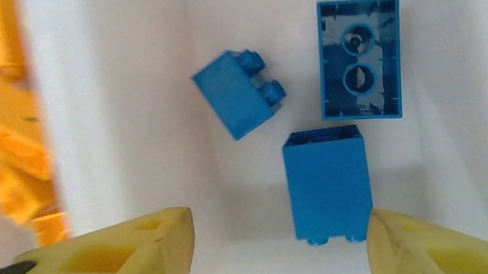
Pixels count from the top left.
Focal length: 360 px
### If I put my fingers on the right side of the blue lego @ 243,99, from the camera's view, are they between the blue lego @ 243,99 and the blue brick @ 325,159?
1: yes 2: no
1

### If I drag the blue brick @ 325,159 straight toward the blue lego @ 243,99, which way does it move in the image, left or right?
1: left 2: right
1

